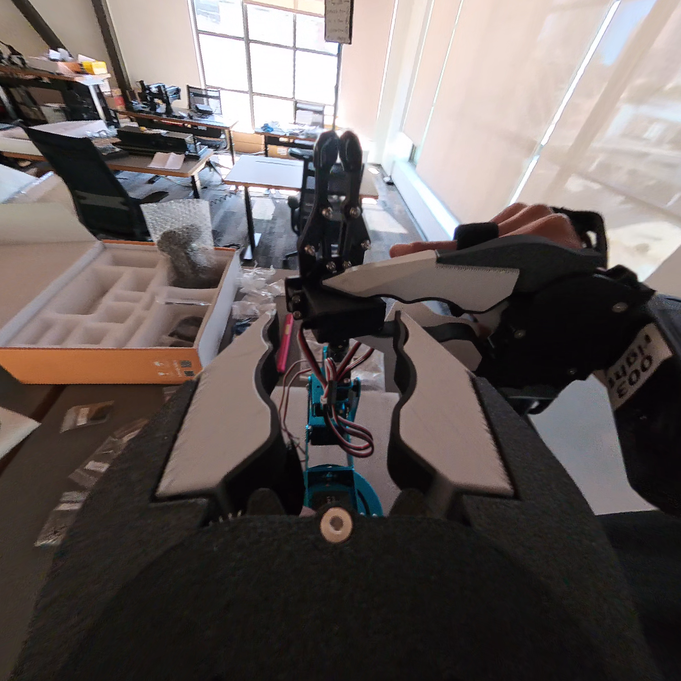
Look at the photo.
Question: I need the actual distance from the point at (40, 375) to the point at (278, 405), not the on-screen one.
Answer: 0.373 metres

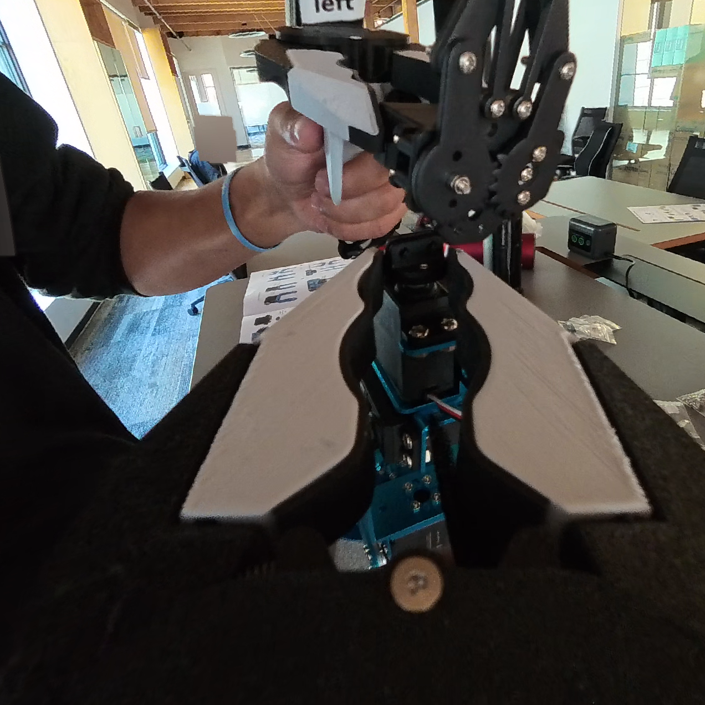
Question: I need the actual distance from the point at (108, 100) to the point at (83, 173), not the on-screen one.
Answer: 4.800 metres

